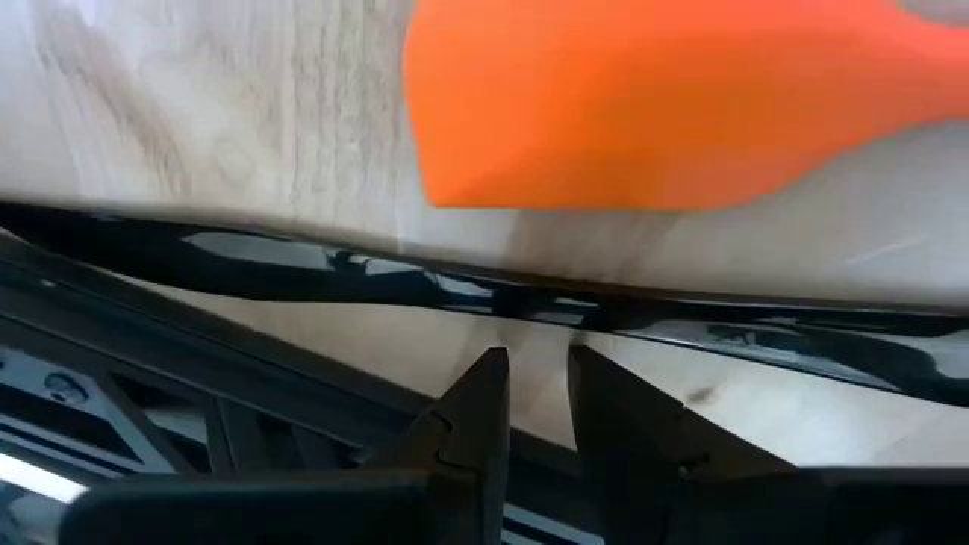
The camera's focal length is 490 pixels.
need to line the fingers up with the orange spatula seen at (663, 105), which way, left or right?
Right.

